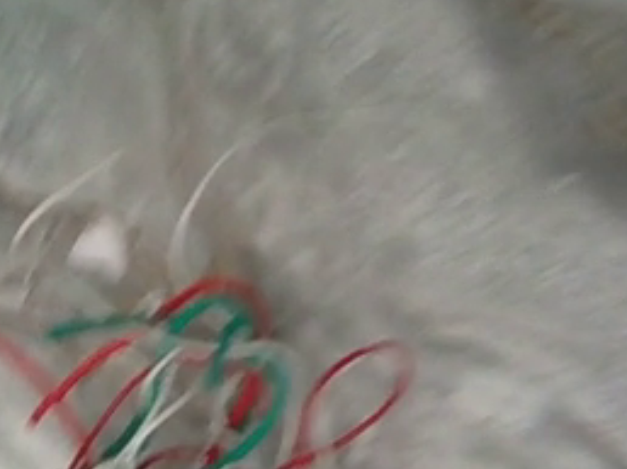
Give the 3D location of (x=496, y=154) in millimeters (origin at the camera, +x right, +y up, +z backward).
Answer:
(52, 23, -292)

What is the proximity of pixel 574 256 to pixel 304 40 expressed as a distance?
0.107 m

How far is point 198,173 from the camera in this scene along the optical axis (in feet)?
1.020

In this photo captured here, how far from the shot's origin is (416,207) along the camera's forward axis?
0.293m

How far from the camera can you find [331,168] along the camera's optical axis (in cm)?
30.2

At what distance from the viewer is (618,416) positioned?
0.268m

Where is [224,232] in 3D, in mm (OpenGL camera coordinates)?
(-29, 1, -304)

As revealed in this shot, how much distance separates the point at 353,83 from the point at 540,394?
109mm

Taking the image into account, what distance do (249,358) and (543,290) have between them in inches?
3.41

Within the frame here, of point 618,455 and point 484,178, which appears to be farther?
point 484,178

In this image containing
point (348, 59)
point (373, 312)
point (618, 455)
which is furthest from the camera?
point (348, 59)

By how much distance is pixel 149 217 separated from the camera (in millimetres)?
311

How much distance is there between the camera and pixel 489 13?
0.303m

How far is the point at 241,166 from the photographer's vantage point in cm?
30.8

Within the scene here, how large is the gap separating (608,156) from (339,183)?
76 mm

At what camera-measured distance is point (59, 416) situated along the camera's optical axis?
30.0cm

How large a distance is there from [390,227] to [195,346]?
70mm

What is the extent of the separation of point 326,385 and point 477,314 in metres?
0.047

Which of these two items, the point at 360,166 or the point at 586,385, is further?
the point at 360,166

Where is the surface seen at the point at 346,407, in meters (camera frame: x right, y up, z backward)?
(0.009, -0.051, -0.283)

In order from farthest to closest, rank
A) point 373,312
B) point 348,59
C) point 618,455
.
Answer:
point 348,59
point 373,312
point 618,455

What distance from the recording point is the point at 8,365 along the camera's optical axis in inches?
12.13

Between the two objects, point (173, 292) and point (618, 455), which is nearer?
point (618, 455)
